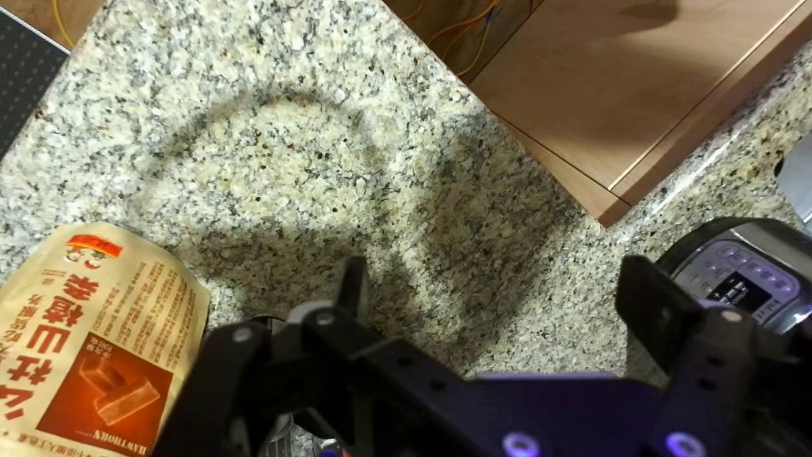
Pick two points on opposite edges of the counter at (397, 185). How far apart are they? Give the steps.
True span ≈ 75.7 cm
Endpoints: (13, 146), (713, 217)
Span in pixels = sqrt((713 - 13)^2 + (217 - 146)^2) = 704 px
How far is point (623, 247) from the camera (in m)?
0.597
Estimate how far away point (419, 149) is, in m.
0.463
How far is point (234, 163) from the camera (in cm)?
42.5
